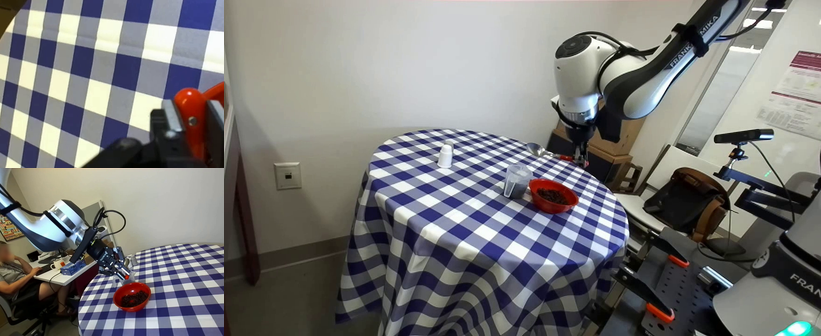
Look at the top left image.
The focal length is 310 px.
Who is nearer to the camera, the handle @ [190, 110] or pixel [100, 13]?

The handle @ [190, 110] is nearer.

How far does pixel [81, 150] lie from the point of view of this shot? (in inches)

I'd estimate 17.4 inches.

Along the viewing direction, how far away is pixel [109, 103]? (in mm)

Close to 412 millimetres.

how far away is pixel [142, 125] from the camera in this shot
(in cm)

That's 37.7 centimetres.

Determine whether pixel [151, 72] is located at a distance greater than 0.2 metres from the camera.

Yes.

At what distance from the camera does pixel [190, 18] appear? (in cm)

34.1 centimetres or so.

